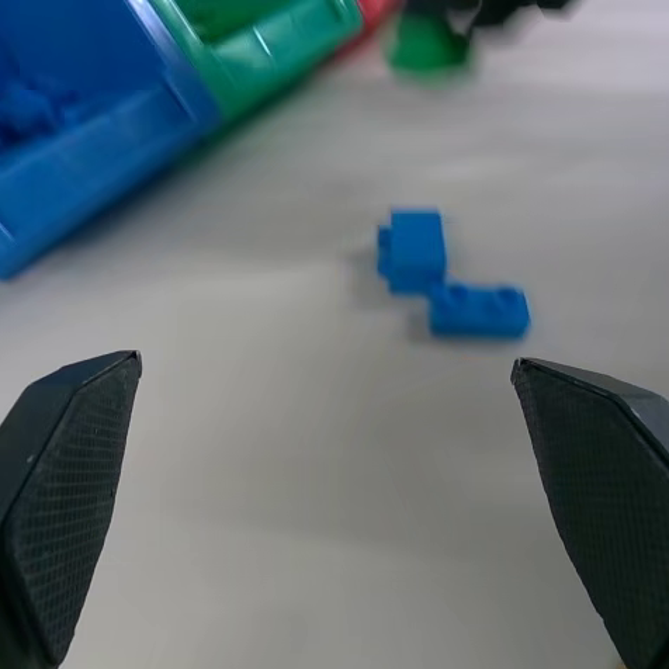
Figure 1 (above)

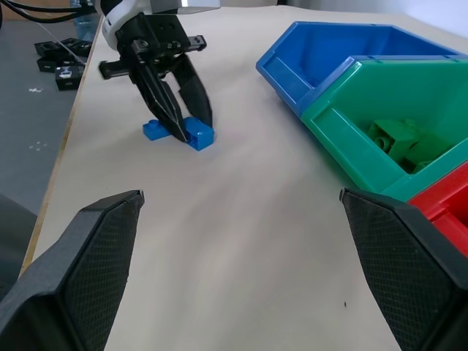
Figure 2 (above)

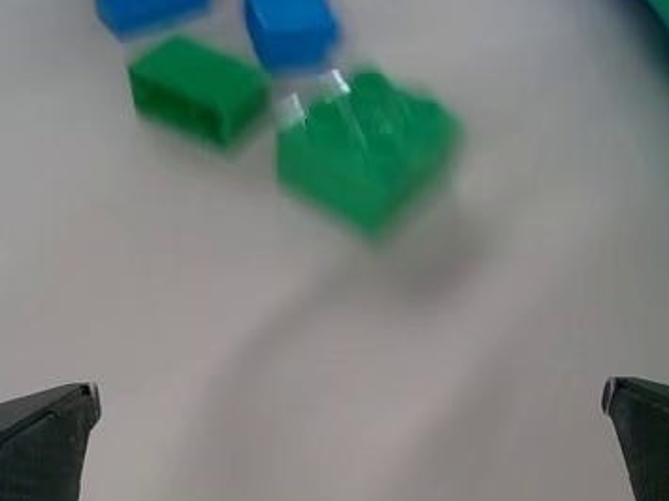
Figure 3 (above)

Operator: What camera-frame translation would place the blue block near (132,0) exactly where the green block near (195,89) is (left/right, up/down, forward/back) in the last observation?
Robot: right 0.9 inches, down 1.4 inches and back 1.1 inches
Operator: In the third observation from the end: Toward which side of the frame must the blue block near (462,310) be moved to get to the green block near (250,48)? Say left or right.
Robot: left
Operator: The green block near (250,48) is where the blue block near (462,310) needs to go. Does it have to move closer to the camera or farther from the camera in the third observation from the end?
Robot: farther
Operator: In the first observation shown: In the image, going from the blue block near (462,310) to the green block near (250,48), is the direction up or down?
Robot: up
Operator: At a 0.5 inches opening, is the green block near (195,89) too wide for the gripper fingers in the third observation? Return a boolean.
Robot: true
